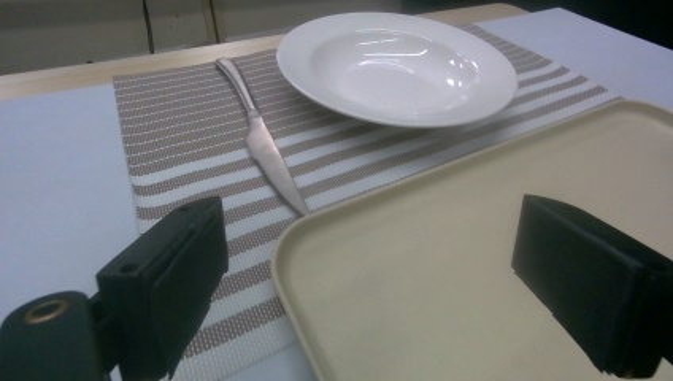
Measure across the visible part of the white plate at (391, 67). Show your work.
True size ≈ 20.5 cm
Opposite edges: (276, 56), (516, 83)
Apparent size = √((516 − 276)² + (83 − 56)²) = 242 px
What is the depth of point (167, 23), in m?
1.182
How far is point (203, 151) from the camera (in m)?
0.257
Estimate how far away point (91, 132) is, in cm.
26.4
